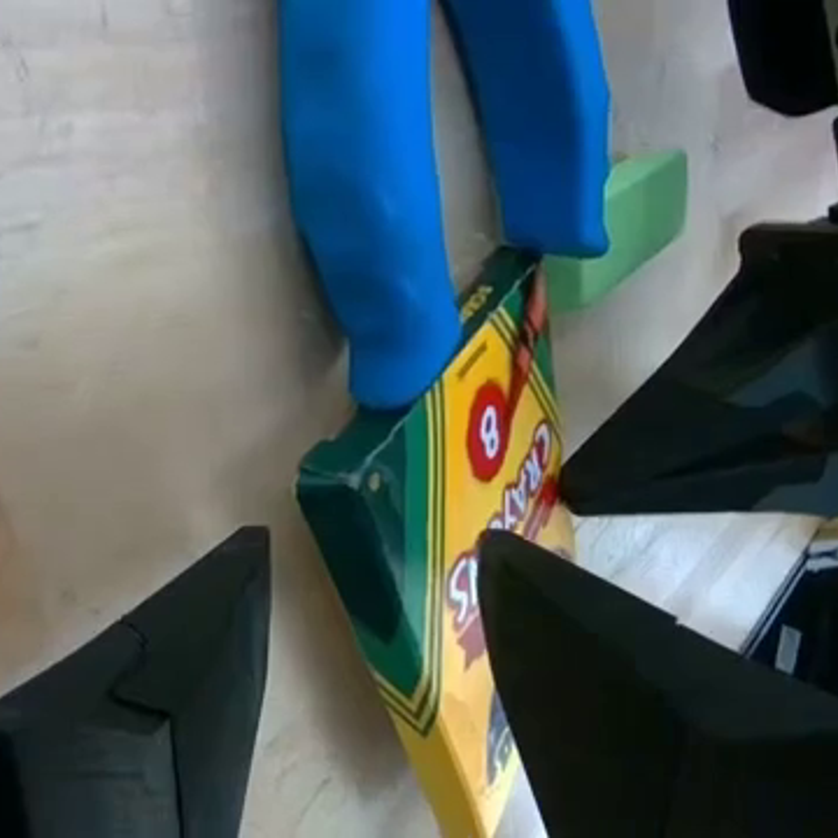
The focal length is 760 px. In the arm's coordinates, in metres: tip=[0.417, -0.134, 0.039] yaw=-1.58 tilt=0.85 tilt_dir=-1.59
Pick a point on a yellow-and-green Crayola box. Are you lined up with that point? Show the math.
Yellow-and-green Crayola box: pixel (431, 473)
Going straight down, the gripper lands at: (359, 550)
Error right in the image ≈ 0.020 m
Error up in the image ≈ 0.005 m
Image right, in the arm's axes = (cos(yaw), sin(yaw)) = (cos(-1.58), sin(-1.58)) = (-0.009, -1.000)
Image up, in the arm's axes = (-sin(yaw), cos(yaw)) = (1.000, -0.009)
Move = error right · image right + error up · image up = 0.020 · (-0.009, -1.000) + 0.005 · (1.000, -0.009) = (0.005, -0.020) m
Target = tip + move = (0.417, -0.134) + (0.005, -0.020) = (0.422, -0.154) m
Length of the move = √(0.005² + (-0.020)²) = 0.021 m
Lined up (within 0.02 m)? 0.021 ≥ 0.02, so no
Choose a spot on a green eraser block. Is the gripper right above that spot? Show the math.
Green eraser block: pixel (650, 175)
Going straight down, the gripper lands at: (359, 550)
Error right in the image ≈ 0.107 m
Error up in the image ≈ 0.049 m
Image right, in the arm's axes = (cos(yaw), sin(yaw)) = (cos(-1.58), sin(-1.58)) = (-0.009, -1.000)
Image up, in the arm's axes = (-sin(yaw), cos(yaw)) = (1.000, -0.009)
Move = error right · image right + error up · image up = 0.107 · (-0.009, -1.000) + 0.049 · (1.000, -0.009) = (0.048, -0.107) m
Target = tip + move = (0.417, -0.134) + (0.048, -0.107) = (0.465, -0.241) m
Length of the move = √(0.048² + (-0.107)²) = 0.117 m
Lined up (within 0.02 m)? 0.117 ≥ 0.02, so no
